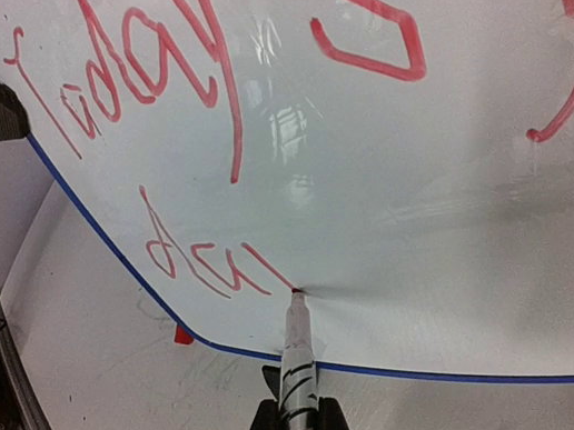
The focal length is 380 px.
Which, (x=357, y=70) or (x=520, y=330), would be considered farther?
(x=520, y=330)

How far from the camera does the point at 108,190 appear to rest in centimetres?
14.3

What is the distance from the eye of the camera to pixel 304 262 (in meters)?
0.124

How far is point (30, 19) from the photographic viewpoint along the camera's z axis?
0.312ft

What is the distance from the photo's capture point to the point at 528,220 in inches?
3.14

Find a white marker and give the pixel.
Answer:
(302, 380)

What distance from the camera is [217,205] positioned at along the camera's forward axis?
0.397ft

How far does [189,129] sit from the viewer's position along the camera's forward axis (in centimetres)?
10.4

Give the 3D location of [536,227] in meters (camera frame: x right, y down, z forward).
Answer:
(0.061, 0.003, 0.080)

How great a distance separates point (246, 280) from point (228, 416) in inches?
4.85

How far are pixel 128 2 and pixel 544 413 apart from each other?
220 millimetres

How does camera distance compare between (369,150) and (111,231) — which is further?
(111,231)

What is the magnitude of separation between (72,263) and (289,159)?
386 mm

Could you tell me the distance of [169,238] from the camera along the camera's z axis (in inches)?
5.79

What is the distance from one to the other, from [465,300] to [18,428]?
467 millimetres

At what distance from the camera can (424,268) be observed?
10.4cm

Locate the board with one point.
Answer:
(421, 175)

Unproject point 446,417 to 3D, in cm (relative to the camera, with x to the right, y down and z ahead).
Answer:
(7.6, 9.7, 15.6)

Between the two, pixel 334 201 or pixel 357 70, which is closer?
pixel 357 70
